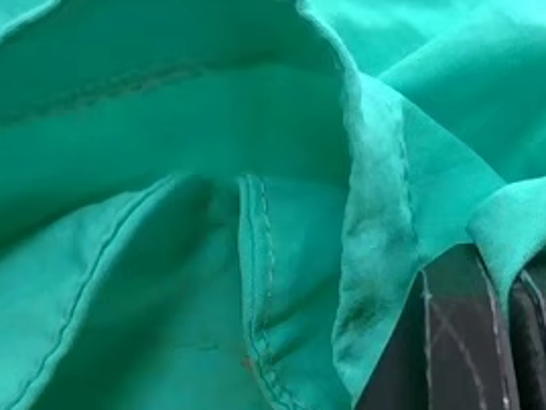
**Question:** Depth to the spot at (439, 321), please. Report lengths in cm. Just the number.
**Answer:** 6.8

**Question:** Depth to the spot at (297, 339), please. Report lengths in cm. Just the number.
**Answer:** 11.1

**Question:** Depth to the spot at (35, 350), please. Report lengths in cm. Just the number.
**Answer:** 10.8

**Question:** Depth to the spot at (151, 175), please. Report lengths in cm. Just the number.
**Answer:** 11.7

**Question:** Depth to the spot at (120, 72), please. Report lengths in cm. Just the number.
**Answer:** 10.9

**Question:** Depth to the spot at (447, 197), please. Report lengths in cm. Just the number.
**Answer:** 10.0

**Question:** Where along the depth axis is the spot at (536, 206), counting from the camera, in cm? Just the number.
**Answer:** 8.4

